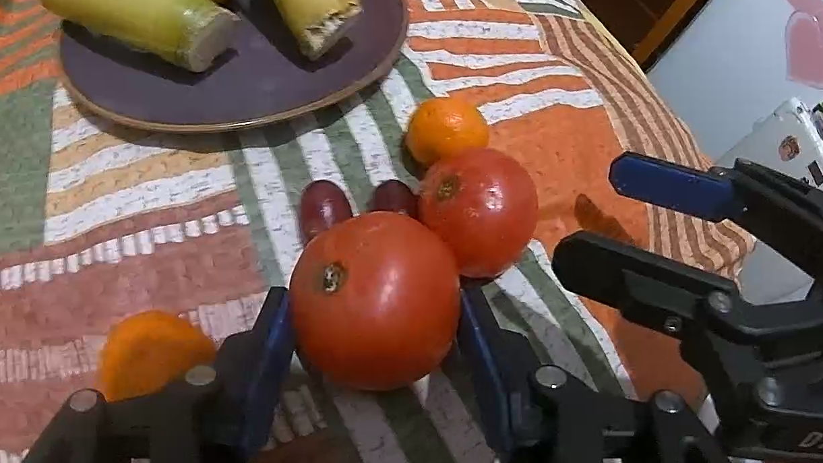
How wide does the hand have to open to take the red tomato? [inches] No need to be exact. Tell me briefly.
Probably around 2 inches.
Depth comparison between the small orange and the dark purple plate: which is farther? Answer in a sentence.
The farther one is the dark purple plate.
